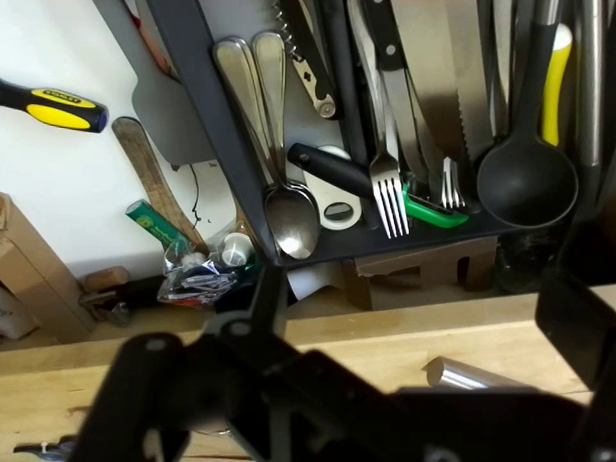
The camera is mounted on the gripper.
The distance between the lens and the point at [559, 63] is 0.36 metres.
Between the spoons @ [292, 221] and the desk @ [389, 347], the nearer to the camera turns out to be the desk.
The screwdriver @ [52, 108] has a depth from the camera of 0.40 metres.
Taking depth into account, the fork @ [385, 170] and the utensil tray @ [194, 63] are 0.18 metres apart.
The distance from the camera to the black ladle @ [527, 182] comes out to 0.43 metres.
